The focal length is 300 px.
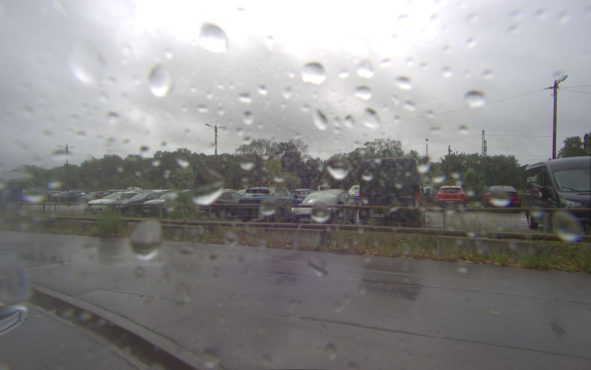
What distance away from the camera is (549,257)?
5096 mm

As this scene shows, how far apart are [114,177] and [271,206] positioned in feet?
127

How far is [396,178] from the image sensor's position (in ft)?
32.0

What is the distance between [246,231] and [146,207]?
8301 millimetres

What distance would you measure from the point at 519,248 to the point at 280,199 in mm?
6581

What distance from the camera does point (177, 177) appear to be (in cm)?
1306

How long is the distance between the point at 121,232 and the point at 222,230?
3904mm

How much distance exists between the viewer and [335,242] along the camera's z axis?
7.12 metres

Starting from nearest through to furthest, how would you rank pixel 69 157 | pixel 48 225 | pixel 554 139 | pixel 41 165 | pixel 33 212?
pixel 48 225 < pixel 33 212 < pixel 41 165 < pixel 554 139 < pixel 69 157

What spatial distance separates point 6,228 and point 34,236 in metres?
4.84

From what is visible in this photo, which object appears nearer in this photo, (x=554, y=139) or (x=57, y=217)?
(x=57, y=217)

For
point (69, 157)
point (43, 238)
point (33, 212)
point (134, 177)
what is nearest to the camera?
point (43, 238)

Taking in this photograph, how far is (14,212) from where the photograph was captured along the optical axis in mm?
16605

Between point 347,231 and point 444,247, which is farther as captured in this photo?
point 347,231

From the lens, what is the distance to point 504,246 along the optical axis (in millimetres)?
5594

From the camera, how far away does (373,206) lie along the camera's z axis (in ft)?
30.7

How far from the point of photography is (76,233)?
438 inches

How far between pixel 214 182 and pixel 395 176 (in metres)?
26.2

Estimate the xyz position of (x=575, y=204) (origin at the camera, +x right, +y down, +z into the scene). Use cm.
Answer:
(737, 35, 796)

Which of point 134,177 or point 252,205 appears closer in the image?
point 252,205

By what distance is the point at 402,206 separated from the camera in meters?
9.66

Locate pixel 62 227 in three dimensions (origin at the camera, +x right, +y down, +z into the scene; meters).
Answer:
(-9.90, 1.48, 12.85)

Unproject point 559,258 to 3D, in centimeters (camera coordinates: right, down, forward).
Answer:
(444, 110, 509)
